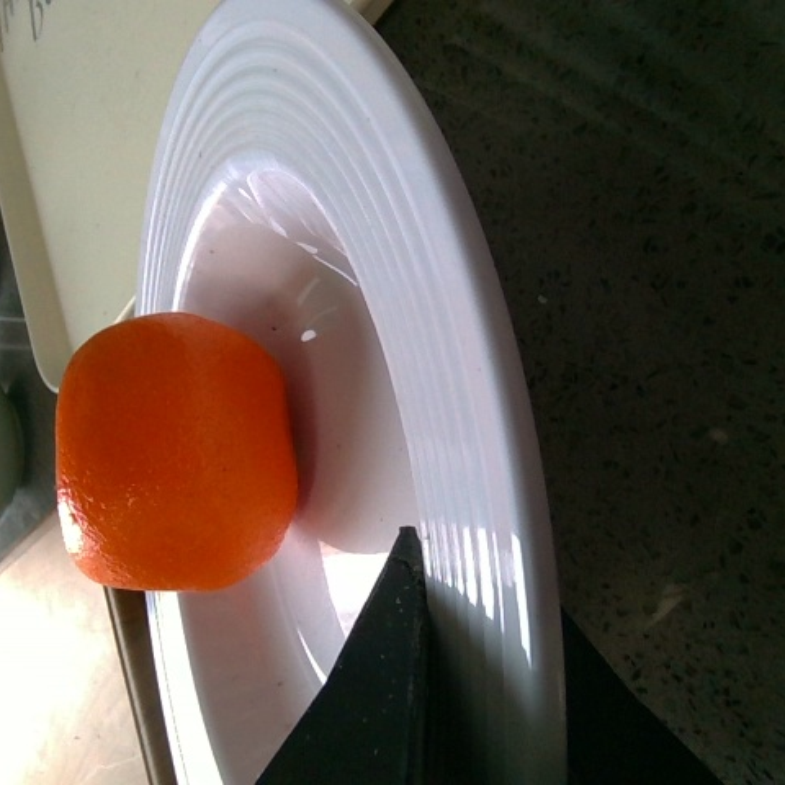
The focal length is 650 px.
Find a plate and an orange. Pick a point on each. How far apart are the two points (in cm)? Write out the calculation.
Plate: at (419, 360), depth ≈ 7.6 cm
Orange: at (175, 452), depth ≈ 14.1 cm
Difference in the image plane ≈ 5.4 cm
Depth difference = 14.1 - 7.6 = 6.5 cm
Distance = √(difference in the image plane² + depth difference²) = √(5.4² + 6.5²) = 8.5 cm
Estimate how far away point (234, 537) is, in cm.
14.9
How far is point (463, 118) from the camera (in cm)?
14.9
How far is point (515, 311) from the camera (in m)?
0.144
